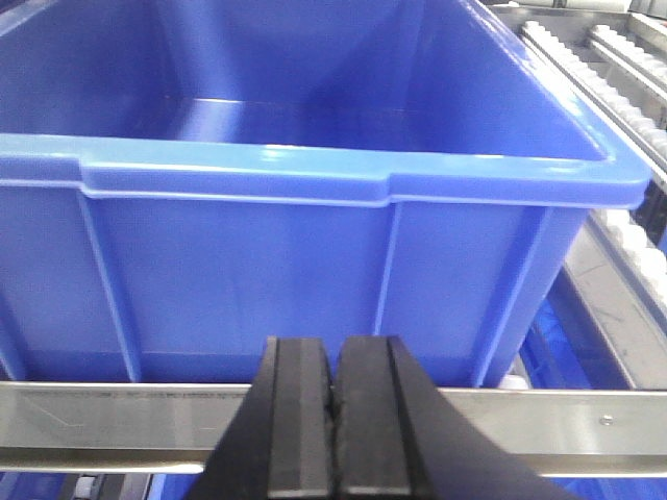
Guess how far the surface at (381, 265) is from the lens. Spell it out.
twenty-five centimetres
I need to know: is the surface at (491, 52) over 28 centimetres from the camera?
yes
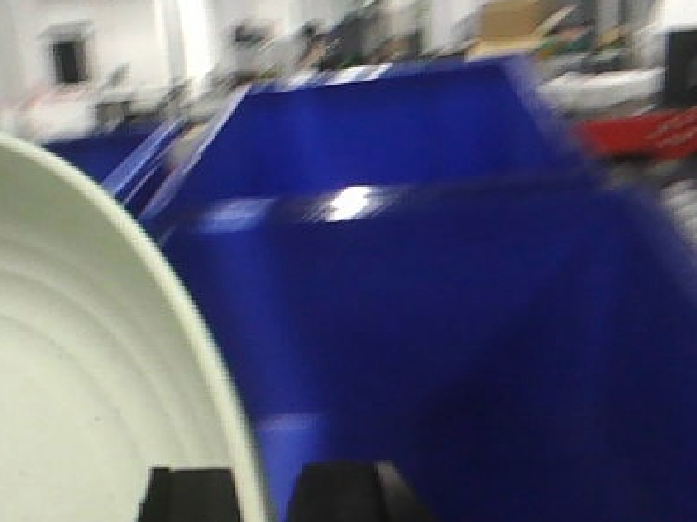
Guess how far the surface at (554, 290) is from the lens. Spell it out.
sixty-three centimetres
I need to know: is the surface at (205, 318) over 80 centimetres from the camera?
no
